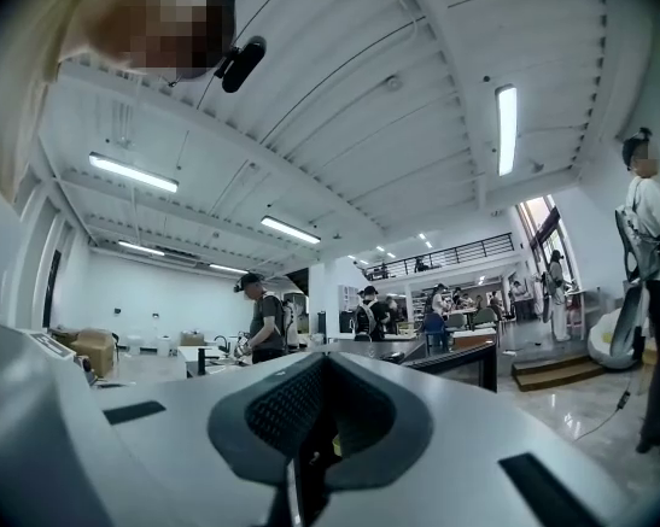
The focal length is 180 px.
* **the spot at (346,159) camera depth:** 199 cm
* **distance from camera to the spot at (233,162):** 190 cm
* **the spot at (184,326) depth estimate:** 437 cm
